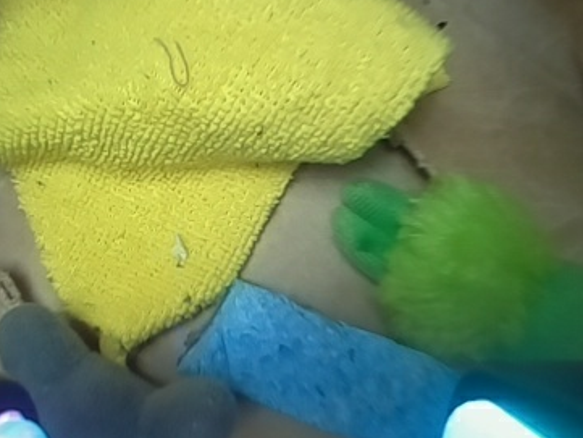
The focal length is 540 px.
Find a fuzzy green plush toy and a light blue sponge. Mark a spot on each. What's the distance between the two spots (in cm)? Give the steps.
Fuzzy green plush toy: at (470, 275), depth ≈ 12.0 cm
Light blue sponge: at (315, 369), depth ≈ 12.9 cm
Offset in the image plane ≈ 4.1 cm
Depth offset = 12.9 − 12.0 = 0.9 cm
Straight-line distance = √(offset in the image plane² + depth offset²) = √(4.1² + 0.9²) = 4.2 cm
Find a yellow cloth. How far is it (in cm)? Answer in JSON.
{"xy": [205, 33], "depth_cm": 12.1}
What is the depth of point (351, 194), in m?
0.145
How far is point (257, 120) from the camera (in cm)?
11.9
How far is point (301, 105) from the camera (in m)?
0.117
